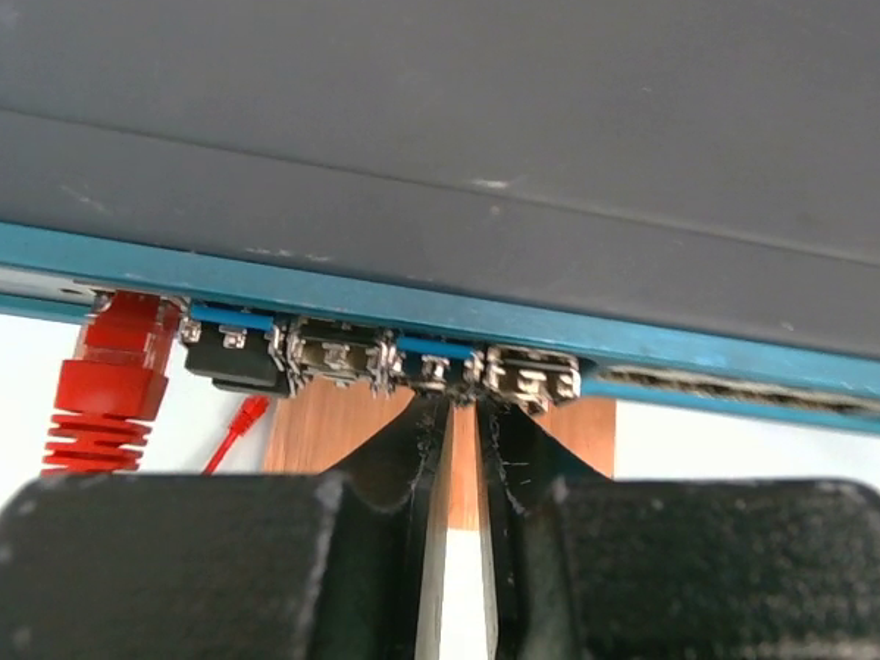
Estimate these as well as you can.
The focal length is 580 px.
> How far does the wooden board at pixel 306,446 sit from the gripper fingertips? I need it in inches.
9.4 inches
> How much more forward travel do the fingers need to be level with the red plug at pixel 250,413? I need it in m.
0.098 metres
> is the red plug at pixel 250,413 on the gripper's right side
No
